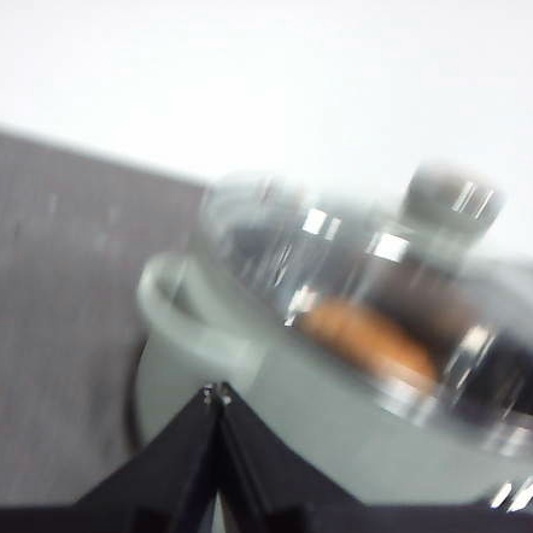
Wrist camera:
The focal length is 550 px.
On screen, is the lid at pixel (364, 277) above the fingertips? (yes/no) Yes
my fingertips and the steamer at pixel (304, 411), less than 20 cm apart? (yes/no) Yes
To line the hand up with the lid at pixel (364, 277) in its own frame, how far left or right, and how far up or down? Right 10.0 cm / down 5.0 cm
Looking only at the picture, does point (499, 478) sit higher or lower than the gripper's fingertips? Lower
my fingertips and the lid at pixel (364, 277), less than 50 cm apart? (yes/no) Yes
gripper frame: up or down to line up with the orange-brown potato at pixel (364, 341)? Down
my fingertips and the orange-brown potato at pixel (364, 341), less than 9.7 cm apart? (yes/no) No
